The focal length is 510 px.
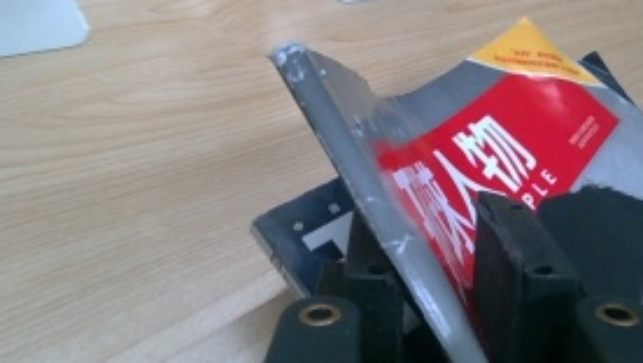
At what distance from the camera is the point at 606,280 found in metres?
0.155

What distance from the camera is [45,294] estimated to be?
0.588 ft

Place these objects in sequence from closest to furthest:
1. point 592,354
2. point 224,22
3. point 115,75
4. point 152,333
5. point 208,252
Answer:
1. point 592,354
2. point 152,333
3. point 208,252
4. point 115,75
5. point 224,22

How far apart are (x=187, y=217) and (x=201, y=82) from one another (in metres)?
0.073

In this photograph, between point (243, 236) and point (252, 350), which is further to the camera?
point (243, 236)

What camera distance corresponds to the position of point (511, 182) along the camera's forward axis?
167 mm

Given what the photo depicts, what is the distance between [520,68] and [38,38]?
209 mm

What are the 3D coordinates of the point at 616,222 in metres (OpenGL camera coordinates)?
(0.107, -0.015, -0.171)

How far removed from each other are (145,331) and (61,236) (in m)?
0.047

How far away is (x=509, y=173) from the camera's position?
6.64 inches

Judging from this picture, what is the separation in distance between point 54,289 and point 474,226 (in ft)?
0.465

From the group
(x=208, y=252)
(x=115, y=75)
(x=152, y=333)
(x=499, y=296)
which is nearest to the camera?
(x=499, y=296)

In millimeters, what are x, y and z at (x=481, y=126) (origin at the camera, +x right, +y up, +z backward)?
(57, 20, -177)

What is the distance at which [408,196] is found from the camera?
9.4 cm

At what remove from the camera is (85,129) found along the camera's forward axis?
0.719 ft

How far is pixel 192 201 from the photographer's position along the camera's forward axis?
0.210m

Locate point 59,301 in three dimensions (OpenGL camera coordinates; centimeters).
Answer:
(-8.7, -4.1, -17.9)

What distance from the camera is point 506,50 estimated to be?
210mm

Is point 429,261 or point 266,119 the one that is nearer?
point 429,261

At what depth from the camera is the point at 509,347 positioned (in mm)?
77

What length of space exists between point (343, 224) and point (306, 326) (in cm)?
8.6

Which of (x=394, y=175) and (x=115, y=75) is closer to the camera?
(x=394, y=175)

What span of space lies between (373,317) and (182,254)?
133mm
